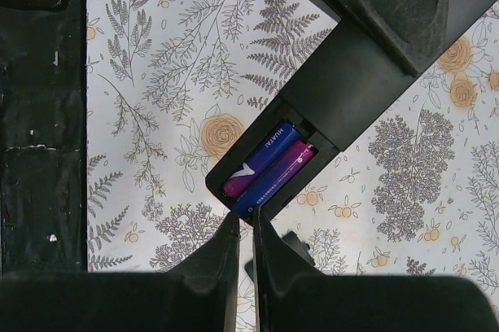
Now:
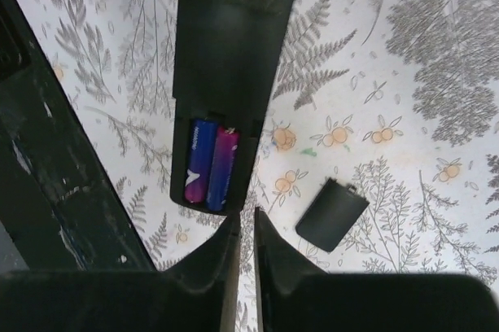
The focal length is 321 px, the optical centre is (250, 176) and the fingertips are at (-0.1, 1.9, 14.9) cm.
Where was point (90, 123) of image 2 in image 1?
[96, 91]
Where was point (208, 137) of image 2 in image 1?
[284, 142]
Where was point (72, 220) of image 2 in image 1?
[15, 175]
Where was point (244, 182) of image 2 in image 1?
[289, 196]
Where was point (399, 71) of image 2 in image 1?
[370, 168]
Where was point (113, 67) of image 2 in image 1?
[147, 56]
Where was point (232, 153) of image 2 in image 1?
[293, 164]
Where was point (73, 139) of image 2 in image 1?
[68, 97]
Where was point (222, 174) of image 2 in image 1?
[271, 180]
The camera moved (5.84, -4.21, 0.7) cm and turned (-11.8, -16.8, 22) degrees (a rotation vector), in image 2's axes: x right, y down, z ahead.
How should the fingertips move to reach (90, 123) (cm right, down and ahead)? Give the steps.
Match in image 1: (96, 91)
Lens distortion: small
Corrected for the turn = (96, 91) rotated by (11.8, 16.8, -22) degrees = (162, 75)
Shift in x = 162 - 90 = 72 px
Pixels from centre = 162 - 250 = -88 px
Depth = (focal length × move right - pixels from centre × move ahead) / shift = (321 × 5.84 - (-88) × 0.7) / 72 = (1874.64 - (-61.6)) / 72 = 1936.24 / 72 = 26.9 cm
Right of the camera = (x - centre x) × depth / focal length = (90 - 250) × 26.9 / 321 = -13.4 cm
Down from the camera = (y - centre y) × depth / focal length = (123 - 176) × 26.9 / 321 = -4.4 cm
From the fingertips = (right, down, depth) - fingertips = (-13.4, -4.4, 26.9) - (-0.1, 1.9, 14.9) = (-13.3, -6.3, 12.0) cm
Between the fingers? no
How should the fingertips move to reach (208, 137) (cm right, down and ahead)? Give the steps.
Match in image 1: (284, 142)
Lens distortion: small
Corrected for the turn = (284, 142) rotated by (11.8, 16.8, -22) degrees = (356, 37)
Shift in x = 356 - 208 = 148 px
Pixels from centre = 356 - 250 = 106 px
Depth = (focal length × move right - pixels from centre × move ahead) / shift = (321 × 5.84 - 106 × 0.7) / 148 = (1874.64 - 74.2) / 148 = 1800.44 / 148 = 12.2 cm
Right of the camera = (x - centre x) × depth / focal length = (208 - 250) × 12.2 / 321 = -1.6 cm
Down from the camera = (y - centre y) × depth / focal length = (137 - 176) × 12.2 / 321 = -1.5 cm
From the fingertips = (right, down, depth) - fingertips = (-1.6, -1.5, 12.2) - (-0.1, 1.9, 14.9) = (-1.5, -3.4, -2.7) cm
Between the fingers? no
